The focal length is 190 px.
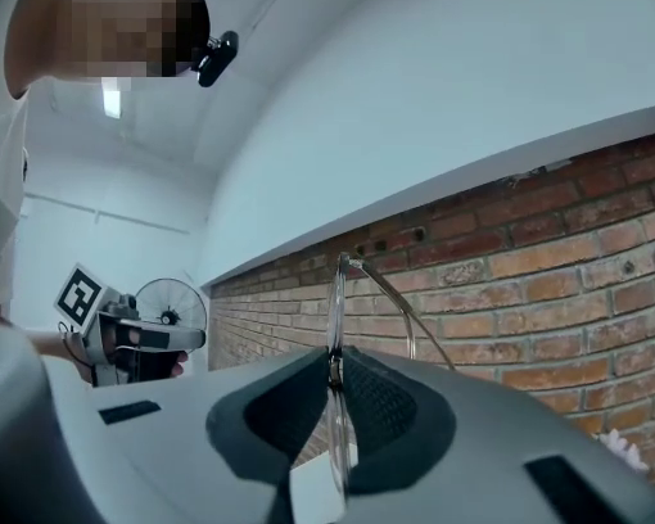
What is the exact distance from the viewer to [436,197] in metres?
0.377

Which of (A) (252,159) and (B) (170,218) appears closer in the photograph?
(A) (252,159)

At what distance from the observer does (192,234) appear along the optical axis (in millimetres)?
2214

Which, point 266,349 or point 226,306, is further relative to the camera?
point 226,306

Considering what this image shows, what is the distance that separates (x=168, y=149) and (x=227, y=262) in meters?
2.189

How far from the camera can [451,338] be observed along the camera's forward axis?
36.5cm

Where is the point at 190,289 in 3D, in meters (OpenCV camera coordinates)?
(-1.332, 0.280, 1.687)

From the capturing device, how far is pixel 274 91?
130.1 cm

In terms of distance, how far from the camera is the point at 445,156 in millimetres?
295

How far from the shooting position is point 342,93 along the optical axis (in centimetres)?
57.4

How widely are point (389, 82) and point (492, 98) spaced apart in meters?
0.315

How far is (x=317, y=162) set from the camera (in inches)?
23.70

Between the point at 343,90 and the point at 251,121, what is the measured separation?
5.198ft

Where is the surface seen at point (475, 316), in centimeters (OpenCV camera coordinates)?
(30.6, 11.8, 33.5)

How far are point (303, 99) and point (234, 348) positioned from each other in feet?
5.437

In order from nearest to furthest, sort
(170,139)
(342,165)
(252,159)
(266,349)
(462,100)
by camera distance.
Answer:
(462,100) → (342,165) → (266,349) → (252,159) → (170,139)

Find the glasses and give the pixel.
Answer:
(339,305)

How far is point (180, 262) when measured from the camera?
6.844ft
